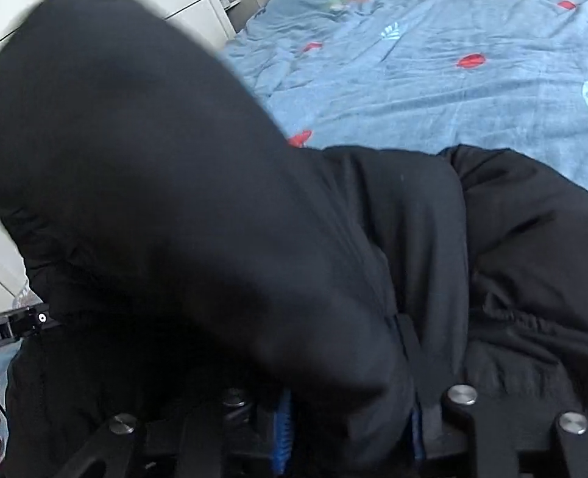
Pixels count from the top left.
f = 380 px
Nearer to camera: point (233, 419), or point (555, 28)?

Point (233, 419).

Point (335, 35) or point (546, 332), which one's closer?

It looks like point (546, 332) is nearer.

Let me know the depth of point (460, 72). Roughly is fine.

It's roughly 414 mm from the lens.

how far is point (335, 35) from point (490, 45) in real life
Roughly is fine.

Somewhere around 393 mm.

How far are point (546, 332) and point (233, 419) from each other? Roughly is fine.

My estimate is 115 mm.

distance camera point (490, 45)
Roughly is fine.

Approximately 431 mm.

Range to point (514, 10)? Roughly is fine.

The depth is 488 mm.

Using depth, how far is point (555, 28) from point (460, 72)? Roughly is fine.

I'd say 203 mm.

